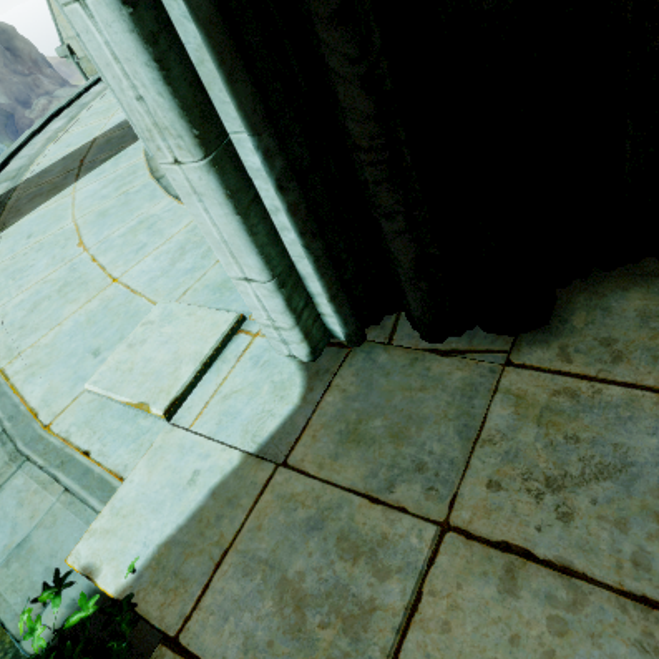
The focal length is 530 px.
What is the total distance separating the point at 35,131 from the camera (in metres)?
8.70

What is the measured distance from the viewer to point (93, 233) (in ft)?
16.7

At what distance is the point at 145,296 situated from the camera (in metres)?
3.96

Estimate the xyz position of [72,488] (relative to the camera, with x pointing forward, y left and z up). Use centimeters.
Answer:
(287, 139, -85)

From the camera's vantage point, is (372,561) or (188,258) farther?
(188,258)

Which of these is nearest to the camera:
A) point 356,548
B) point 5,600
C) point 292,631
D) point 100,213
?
point 292,631

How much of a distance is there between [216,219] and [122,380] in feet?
4.77

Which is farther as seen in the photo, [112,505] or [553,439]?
[112,505]

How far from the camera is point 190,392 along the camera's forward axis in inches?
120

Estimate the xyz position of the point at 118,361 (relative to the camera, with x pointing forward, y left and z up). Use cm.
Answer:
(339, 136, -19)

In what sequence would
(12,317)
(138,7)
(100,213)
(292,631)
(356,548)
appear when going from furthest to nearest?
(100,213)
(12,317)
(356,548)
(292,631)
(138,7)

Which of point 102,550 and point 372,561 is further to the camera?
point 102,550

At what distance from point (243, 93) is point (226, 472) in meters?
1.69

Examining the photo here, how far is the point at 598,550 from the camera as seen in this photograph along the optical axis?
1.82 metres

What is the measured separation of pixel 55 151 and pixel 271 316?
21.9ft

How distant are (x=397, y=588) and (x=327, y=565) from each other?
0.29m

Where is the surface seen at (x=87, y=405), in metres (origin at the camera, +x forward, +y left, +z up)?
(3.31, 1.52, -0.47)

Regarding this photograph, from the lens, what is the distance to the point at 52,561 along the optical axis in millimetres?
2586

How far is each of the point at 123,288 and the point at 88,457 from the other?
1596 millimetres

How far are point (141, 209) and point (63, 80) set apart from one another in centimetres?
4834

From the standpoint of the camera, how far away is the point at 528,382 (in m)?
2.33

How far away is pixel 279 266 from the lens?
252 cm

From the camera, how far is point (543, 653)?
1.71m
